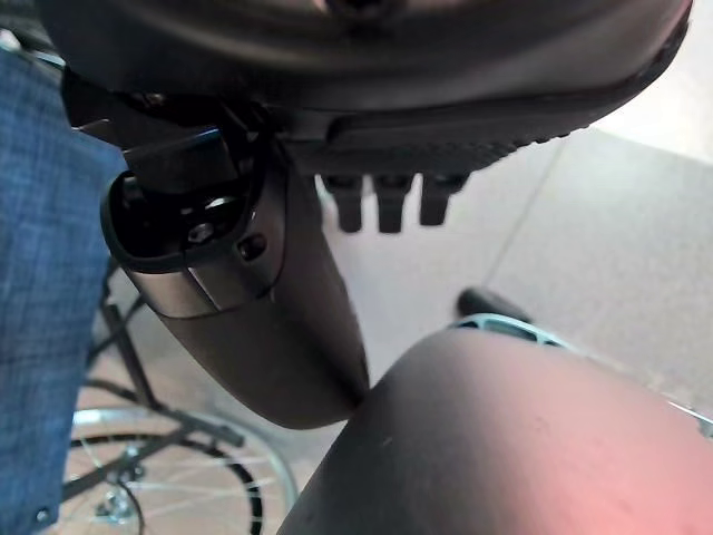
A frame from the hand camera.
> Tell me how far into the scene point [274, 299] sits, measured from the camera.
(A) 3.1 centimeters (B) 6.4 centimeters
B
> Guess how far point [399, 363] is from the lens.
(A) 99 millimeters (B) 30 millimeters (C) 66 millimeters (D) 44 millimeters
A
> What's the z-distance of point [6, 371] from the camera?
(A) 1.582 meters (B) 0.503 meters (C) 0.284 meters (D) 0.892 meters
C
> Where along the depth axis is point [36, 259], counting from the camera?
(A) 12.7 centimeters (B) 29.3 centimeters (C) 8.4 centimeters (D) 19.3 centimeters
B
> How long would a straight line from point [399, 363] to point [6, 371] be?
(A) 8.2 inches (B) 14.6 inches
B
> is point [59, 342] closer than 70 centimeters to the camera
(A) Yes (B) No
A
